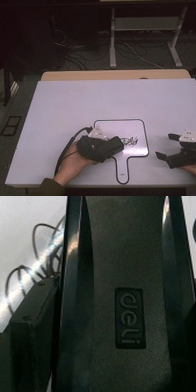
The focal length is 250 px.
For the log: distance between pixel (x=113, y=270) and pixel (x=85, y=212)? Give it in mm.
=> 25 mm.
how far is pixel (x=20, y=364) from the black eraser at (x=124, y=298) in real life
Give it in mm.
=> 36 mm.
how far is pixel (x=145, y=305) from pixel (x=48, y=371) in real life
Give it in mm.
=> 35 mm.
Could you estimate how far pixel (x=20, y=364) is from the camera? Give it in mm.
=> 68 mm.
Please tell me the depth of pixel (x=145, y=305) as seen from the camera. Give it in mm.
=> 80 mm.
